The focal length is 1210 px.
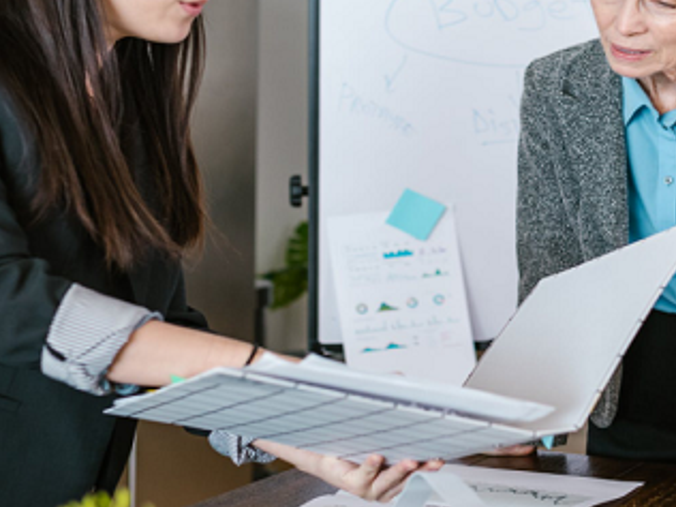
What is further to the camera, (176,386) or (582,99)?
(582,99)

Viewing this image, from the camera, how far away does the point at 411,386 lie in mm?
806

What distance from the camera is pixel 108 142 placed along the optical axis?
119cm

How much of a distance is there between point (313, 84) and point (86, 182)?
1.30m

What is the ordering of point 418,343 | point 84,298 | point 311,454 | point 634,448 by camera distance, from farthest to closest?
point 418,343 > point 634,448 > point 311,454 > point 84,298

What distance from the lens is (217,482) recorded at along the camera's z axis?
362cm

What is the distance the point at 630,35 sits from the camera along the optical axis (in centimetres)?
156

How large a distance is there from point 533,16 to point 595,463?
1.18 meters

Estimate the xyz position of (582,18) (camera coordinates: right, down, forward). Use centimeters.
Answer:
(50, -48, 244)

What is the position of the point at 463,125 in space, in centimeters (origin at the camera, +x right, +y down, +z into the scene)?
(25, -26, 243)

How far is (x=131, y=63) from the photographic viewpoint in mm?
1371

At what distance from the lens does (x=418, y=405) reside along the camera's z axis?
0.85 metres

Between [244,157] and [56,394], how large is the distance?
7.94ft

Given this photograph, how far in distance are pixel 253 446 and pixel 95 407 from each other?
6.8 inches

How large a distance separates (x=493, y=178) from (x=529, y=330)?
1.38m

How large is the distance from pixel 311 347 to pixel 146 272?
1131mm

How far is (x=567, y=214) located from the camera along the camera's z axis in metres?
1.68

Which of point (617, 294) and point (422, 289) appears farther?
point (422, 289)

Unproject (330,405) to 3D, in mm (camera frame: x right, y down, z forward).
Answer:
(-5, 106, 855)

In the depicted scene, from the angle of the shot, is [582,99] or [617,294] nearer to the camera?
[617,294]

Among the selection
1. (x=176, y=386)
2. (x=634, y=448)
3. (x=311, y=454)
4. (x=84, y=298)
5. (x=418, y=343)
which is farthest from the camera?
(x=418, y=343)

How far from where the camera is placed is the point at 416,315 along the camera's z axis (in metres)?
2.35

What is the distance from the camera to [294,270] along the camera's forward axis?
4683 millimetres
